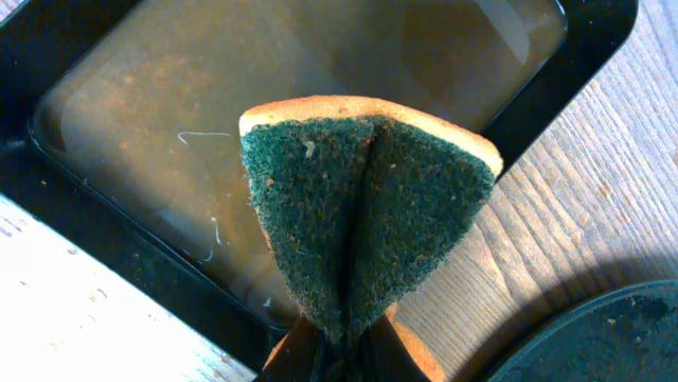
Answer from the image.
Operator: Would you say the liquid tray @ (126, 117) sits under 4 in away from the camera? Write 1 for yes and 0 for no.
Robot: 0
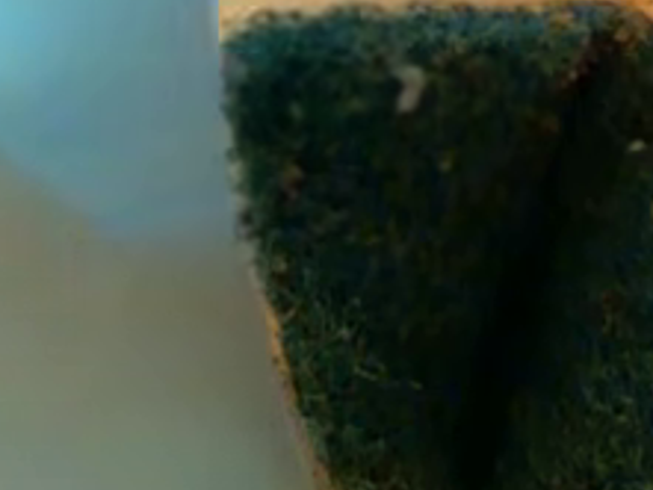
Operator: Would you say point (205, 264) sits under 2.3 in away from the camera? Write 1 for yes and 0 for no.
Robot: 0
